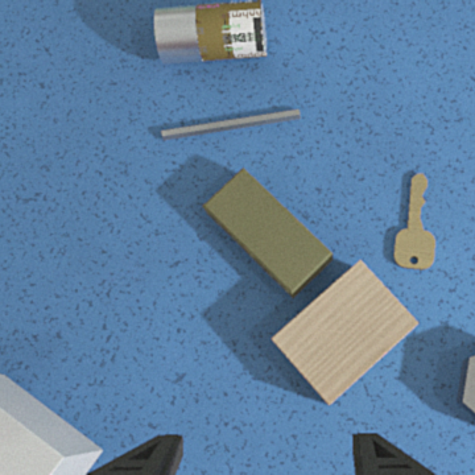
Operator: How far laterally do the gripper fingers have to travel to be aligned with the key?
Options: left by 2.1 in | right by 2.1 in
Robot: right by 2.1 in
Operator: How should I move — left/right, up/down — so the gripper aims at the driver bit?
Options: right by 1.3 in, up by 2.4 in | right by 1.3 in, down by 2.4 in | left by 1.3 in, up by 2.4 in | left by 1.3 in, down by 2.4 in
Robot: left by 1.3 in, up by 2.4 in
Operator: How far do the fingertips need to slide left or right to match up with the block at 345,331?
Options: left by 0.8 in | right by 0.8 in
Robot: right by 0.8 in
